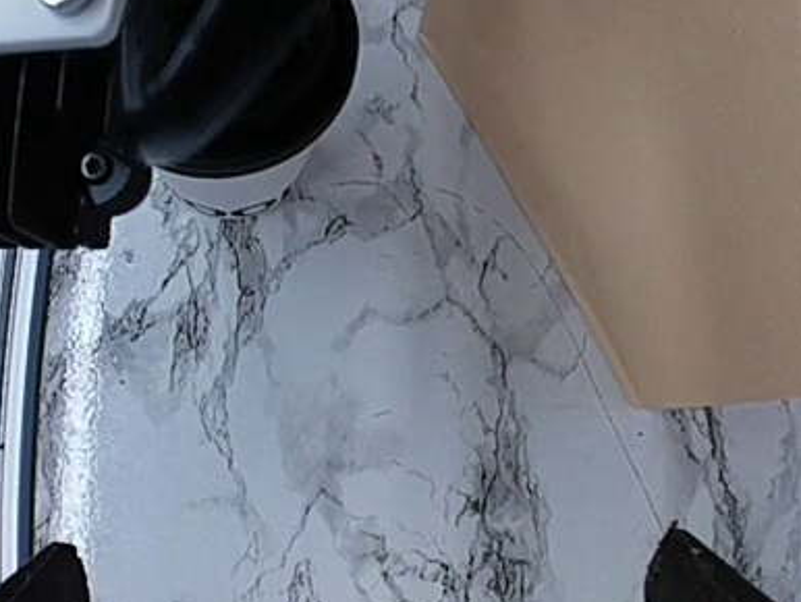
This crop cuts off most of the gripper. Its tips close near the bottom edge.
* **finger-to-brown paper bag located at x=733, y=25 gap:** 5.8 inches
